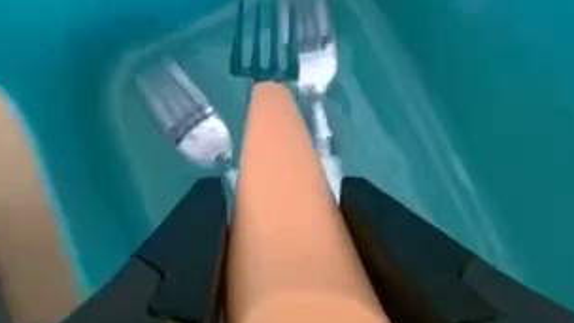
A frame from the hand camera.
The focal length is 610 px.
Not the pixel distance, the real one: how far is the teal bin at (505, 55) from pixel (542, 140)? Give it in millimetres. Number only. 35
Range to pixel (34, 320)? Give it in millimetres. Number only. 282
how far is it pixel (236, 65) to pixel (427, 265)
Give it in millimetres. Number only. 234
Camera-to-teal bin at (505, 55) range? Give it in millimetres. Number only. 243
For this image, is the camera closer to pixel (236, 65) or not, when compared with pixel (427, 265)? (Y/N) N.
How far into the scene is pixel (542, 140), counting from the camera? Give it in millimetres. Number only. 244
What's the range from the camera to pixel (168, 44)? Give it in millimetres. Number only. 299
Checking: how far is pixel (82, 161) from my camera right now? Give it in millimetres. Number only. 271
